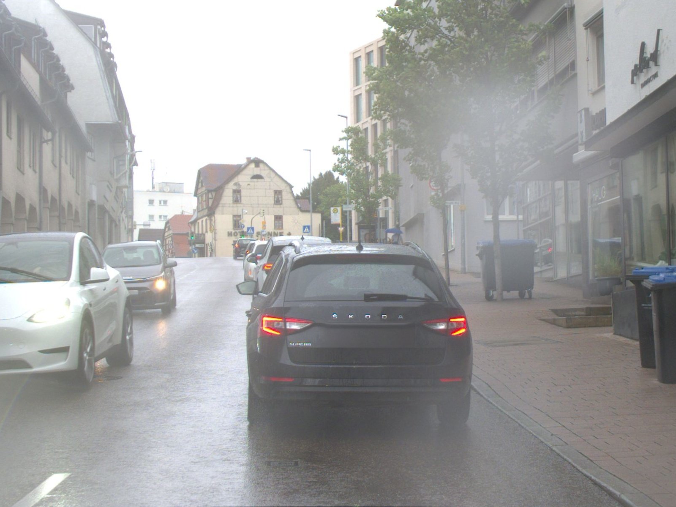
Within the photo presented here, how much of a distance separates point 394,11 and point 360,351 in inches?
890

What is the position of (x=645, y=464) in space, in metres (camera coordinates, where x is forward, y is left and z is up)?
(9.61, -2.03, -1.38)

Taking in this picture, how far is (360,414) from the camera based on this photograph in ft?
34.5

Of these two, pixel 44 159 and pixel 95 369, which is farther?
pixel 44 159

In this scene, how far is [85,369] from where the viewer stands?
561 inches

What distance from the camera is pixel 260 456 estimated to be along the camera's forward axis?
10.1 m

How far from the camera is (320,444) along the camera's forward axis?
416 inches

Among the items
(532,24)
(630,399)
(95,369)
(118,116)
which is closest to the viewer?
(630,399)

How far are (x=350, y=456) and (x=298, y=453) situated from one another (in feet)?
1.25

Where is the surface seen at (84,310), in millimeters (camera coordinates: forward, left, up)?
(14463, 2539, -570)

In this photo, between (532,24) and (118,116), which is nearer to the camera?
(532,24)

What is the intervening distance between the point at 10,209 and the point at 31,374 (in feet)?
103

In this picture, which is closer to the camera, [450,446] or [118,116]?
[450,446]

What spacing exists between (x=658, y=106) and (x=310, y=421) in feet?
26.1

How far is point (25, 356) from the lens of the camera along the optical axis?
13.9 m

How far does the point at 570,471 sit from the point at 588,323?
13804 mm

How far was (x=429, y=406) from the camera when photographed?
10.6m

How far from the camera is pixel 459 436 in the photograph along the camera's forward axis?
35.5ft

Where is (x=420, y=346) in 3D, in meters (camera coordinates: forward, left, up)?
(10.34, -0.59, -0.66)

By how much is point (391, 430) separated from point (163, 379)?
15.3 ft

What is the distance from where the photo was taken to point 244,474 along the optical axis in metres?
10.0

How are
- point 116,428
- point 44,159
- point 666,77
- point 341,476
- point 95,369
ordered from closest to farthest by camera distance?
point 341,476 < point 116,428 < point 95,369 < point 666,77 < point 44,159

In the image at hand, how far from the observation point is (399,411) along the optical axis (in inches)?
418
